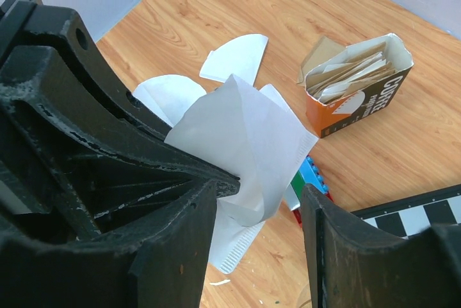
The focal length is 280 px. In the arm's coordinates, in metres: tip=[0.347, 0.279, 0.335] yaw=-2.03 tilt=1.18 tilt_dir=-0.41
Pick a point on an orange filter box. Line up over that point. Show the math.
Orange filter box: pixel (351, 85)
Going straight down, the gripper lands at: (259, 188)
Offset right in the image: about 0.091 m
Offset up in the image: about 0.159 m
Image right, in the arm's axes = (cos(yaw), sin(yaw)) = (cos(-2.03), sin(-2.03)) = (-0.443, -0.896)
Image up, in the arm's axes = (-sin(yaw), cos(yaw)) = (0.896, -0.443)
Move = offset right * image right + offset up * image up = 0.091 * (-0.443, -0.896) + 0.159 * (0.896, -0.443) = (0.102, -0.152) m
New position = tip + move = (0.347, 0.279) + (0.102, -0.152) = (0.449, 0.127) m
Length of the move = sqrt(0.102^2 + (-0.152)^2) = 0.183 m
Lined up before moving (within 0.02 m)? 0.183 >= 0.02, so no
